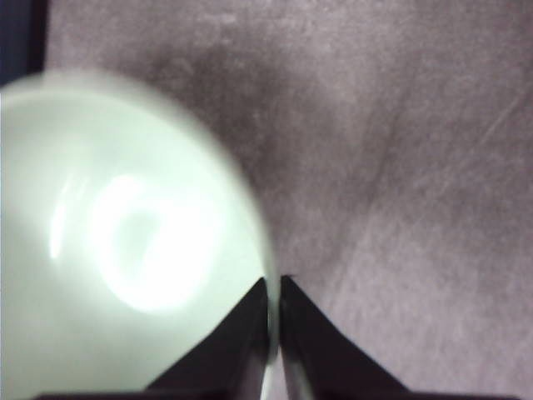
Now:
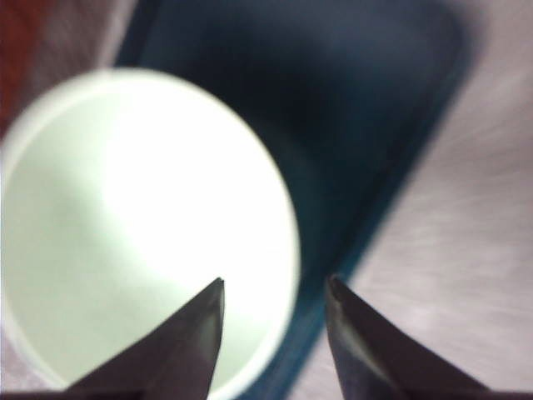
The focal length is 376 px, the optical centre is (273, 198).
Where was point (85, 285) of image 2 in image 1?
out of view
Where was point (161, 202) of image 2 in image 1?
out of view
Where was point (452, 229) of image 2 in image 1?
[96, 84]
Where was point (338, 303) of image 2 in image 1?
on the gripper
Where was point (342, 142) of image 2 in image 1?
out of view
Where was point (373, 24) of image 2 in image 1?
out of view
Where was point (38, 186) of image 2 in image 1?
out of view
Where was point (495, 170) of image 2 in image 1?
[108, 12]
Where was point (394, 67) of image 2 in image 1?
out of view
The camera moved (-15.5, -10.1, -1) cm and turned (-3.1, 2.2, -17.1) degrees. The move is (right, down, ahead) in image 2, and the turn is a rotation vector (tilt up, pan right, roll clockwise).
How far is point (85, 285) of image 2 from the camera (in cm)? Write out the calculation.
In image 1: out of view, so can't triangulate
Estimated depth ≈ 19.2 cm
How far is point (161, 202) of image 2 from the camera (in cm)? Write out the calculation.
In image 1: out of view, so can't triangulate
Estimated depth ≈ 19.5 cm
